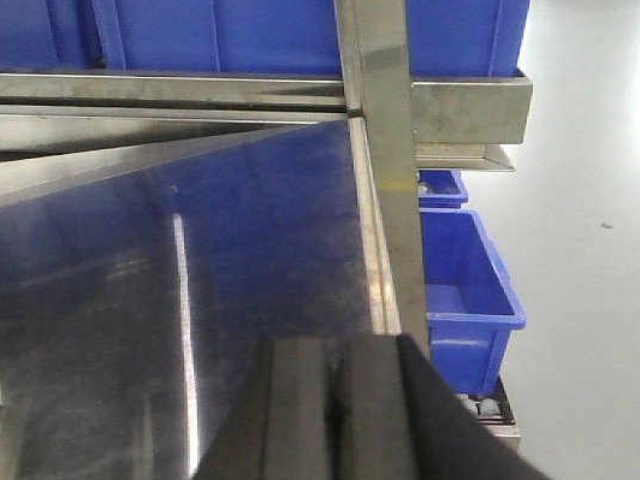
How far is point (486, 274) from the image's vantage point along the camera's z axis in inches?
41.50

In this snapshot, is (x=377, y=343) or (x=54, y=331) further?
(x=54, y=331)

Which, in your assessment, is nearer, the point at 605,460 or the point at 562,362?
the point at 605,460

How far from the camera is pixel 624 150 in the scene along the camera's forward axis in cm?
185.9

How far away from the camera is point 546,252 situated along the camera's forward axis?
1.42 metres

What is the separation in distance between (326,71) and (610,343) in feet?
2.84

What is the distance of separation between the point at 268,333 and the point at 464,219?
928 mm

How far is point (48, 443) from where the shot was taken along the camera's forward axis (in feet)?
0.89

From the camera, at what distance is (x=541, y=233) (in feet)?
4.91

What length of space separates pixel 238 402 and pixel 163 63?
0.58 m

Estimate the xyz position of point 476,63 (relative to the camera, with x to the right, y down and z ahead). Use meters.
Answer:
(0.160, -0.181, 0.606)

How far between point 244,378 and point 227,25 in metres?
0.42

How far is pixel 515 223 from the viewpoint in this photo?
1603 millimetres

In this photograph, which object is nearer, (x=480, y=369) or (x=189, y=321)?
(x=189, y=321)

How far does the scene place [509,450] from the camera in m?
0.08

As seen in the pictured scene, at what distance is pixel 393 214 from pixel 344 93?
12.8 centimetres

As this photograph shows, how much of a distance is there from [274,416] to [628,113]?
2.31 meters

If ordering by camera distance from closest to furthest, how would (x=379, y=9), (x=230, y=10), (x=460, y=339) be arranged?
1. (x=379, y=9)
2. (x=230, y=10)
3. (x=460, y=339)

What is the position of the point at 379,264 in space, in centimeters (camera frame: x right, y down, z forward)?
(3.5, 1.4, 35.1)

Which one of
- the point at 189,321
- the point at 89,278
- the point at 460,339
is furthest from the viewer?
the point at 460,339

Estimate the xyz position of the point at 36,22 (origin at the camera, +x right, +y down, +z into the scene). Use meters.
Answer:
(-0.294, -0.227, 0.629)

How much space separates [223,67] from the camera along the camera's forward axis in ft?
2.01

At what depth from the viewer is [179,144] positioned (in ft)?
1.86
